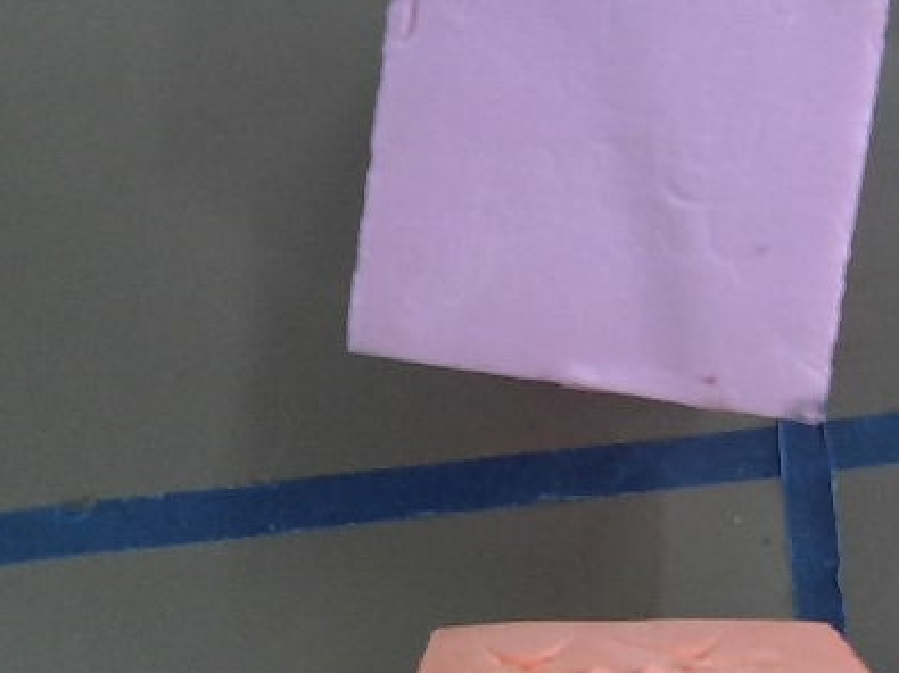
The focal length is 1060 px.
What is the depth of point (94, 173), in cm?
18.8
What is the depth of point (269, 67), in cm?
18.9
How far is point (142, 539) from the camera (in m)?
0.193
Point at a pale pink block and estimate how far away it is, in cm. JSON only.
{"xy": [622, 128], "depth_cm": 13.3}
